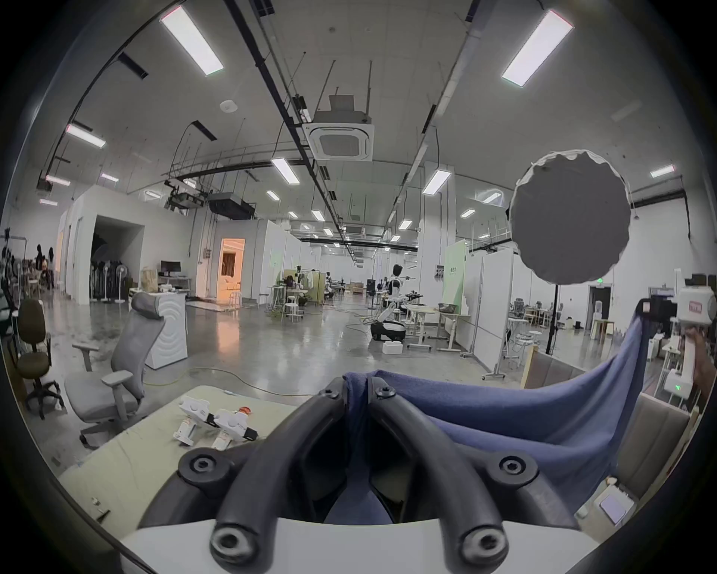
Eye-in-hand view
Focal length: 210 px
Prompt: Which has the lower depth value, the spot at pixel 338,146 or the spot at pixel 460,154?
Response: spot at pixel 338,146

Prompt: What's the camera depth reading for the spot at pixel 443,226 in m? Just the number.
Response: 5.99

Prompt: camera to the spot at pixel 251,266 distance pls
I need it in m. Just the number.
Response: 6.52

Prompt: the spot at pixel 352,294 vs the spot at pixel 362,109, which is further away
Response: spot at pixel 352,294

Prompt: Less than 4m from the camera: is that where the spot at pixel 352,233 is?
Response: No

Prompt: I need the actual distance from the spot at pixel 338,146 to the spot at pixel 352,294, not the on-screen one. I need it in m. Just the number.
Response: 5.25

